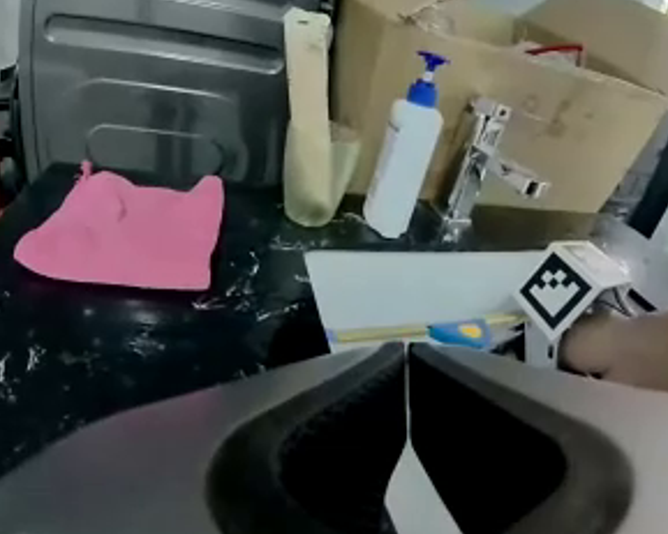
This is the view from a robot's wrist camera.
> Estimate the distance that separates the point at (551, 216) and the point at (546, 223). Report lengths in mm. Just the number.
44
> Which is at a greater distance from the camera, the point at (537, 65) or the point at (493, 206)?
point at (493, 206)
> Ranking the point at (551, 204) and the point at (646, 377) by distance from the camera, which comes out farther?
point at (551, 204)
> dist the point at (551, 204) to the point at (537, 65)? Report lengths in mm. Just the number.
293
